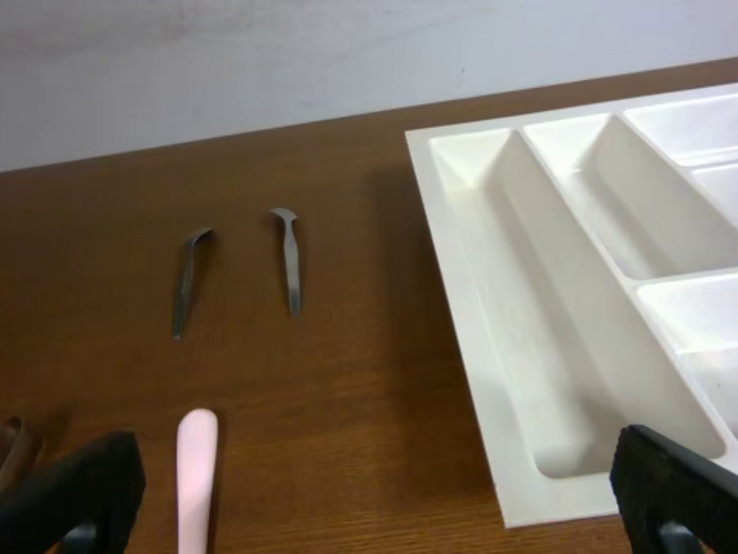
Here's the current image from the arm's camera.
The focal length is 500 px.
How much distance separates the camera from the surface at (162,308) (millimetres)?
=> About 368 mm.
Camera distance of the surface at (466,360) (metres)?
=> That's 0.226 m.
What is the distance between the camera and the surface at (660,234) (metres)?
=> The surface at (660,234) sits about 0.342 m away.
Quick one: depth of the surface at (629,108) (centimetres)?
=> Estimated at 40.2 cm.
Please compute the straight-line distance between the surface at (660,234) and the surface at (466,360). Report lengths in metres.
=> approx 0.208 m
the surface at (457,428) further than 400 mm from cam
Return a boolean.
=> false
